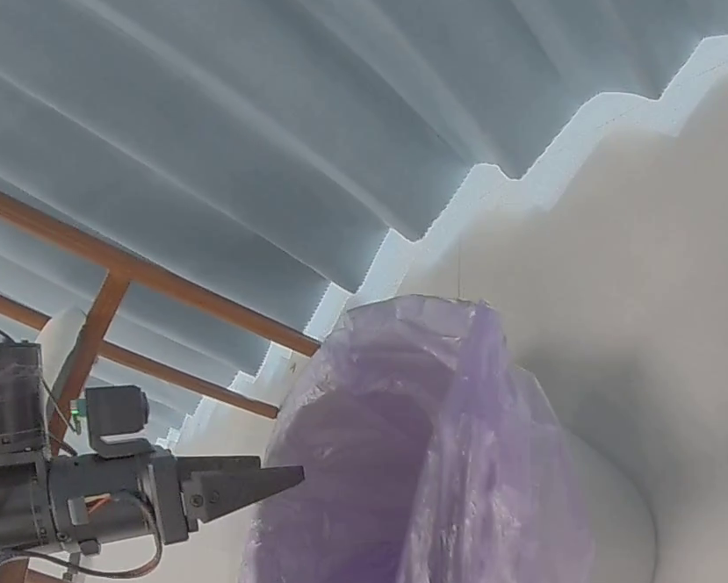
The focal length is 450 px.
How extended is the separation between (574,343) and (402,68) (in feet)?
1.379

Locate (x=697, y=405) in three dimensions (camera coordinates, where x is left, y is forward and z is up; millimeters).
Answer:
(-274, 300, -87)

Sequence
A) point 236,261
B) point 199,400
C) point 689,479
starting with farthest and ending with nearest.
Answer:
1. point 199,400
2. point 236,261
3. point 689,479

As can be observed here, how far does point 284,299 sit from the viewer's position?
3.128 feet

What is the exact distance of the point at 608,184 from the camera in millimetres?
528

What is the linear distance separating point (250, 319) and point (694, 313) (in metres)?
0.529

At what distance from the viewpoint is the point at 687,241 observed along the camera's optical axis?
0.391 m

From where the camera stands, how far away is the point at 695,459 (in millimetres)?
279

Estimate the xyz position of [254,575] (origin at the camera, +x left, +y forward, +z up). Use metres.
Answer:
(0.074, 0.241, -0.159)

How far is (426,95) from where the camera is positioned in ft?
2.042

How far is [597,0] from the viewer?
17.27 inches

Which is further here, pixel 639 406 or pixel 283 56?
pixel 283 56

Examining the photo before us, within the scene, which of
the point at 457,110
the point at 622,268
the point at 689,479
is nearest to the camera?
the point at 689,479

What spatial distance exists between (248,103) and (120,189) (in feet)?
1.086

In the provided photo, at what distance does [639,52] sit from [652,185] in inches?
6.56

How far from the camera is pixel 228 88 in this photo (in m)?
0.594

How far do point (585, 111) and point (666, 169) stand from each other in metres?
0.193

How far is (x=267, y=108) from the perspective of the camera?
24.22 inches

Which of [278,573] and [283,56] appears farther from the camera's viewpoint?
[283,56]

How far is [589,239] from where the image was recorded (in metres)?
0.504

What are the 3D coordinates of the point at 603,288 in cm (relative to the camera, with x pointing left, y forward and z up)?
(-25.5, 44.9, 1.1)

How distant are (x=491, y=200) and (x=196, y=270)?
0.551 metres

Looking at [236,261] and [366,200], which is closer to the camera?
[366,200]
